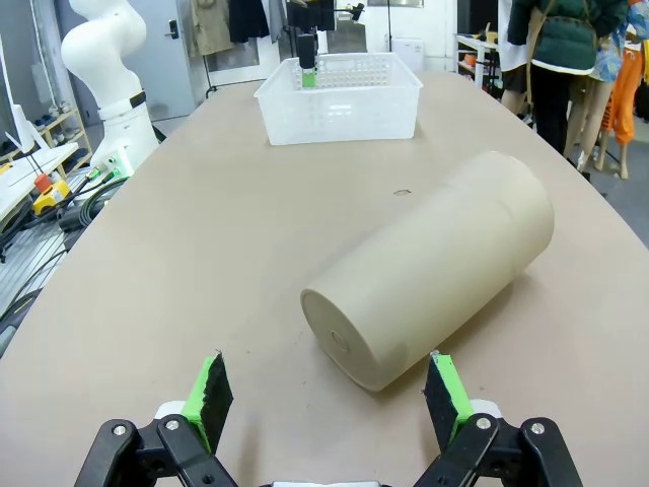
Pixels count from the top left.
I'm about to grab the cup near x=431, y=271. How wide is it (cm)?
About 6.6 cm
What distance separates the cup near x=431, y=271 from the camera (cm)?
About 17.1 cm
